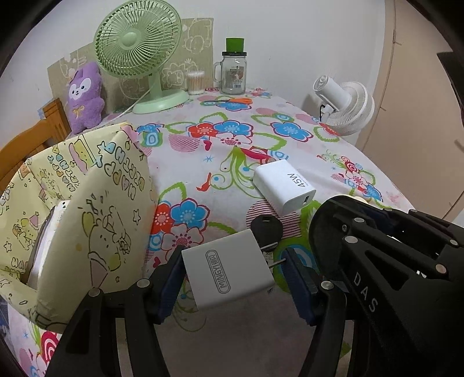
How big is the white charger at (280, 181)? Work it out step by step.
True size ≈ 6.1 cm
Edges: (266, 163), (301, 207)
Apparent size = √((301 - 266)² + (207 - 163)²) = 56 px
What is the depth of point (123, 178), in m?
0.109
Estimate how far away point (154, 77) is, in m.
0.359
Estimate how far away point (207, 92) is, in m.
0.495
